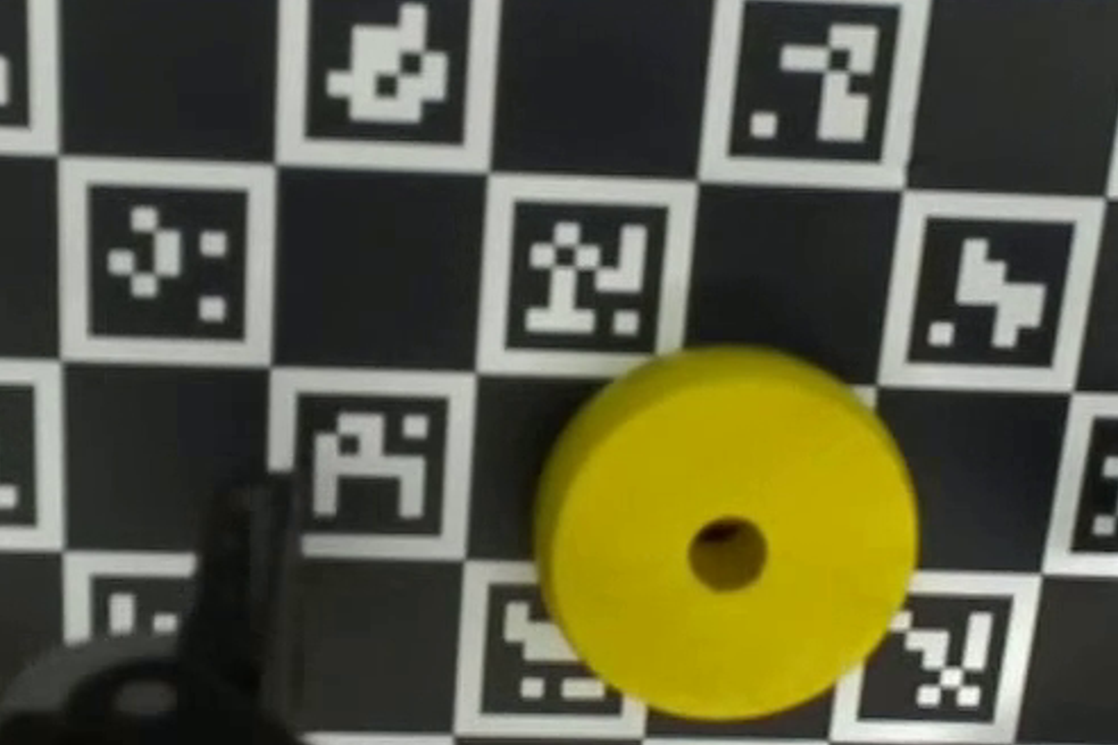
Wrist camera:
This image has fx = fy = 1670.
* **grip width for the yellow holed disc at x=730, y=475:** 1.4 inches.
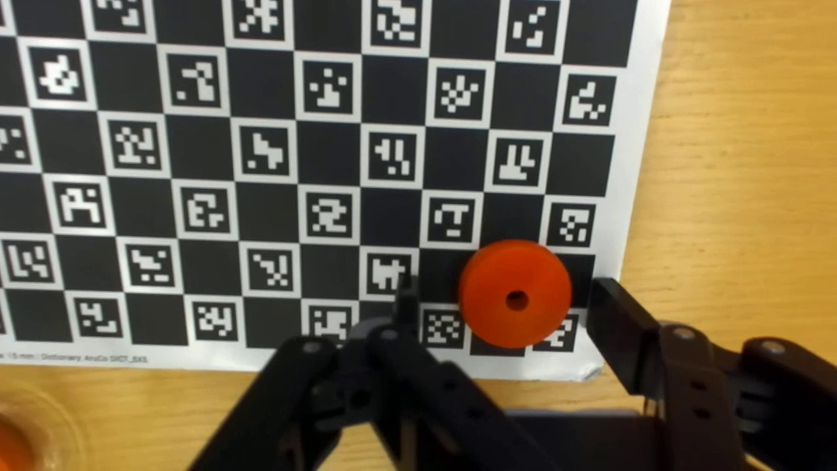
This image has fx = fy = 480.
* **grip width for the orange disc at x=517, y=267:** 1.5 inches.
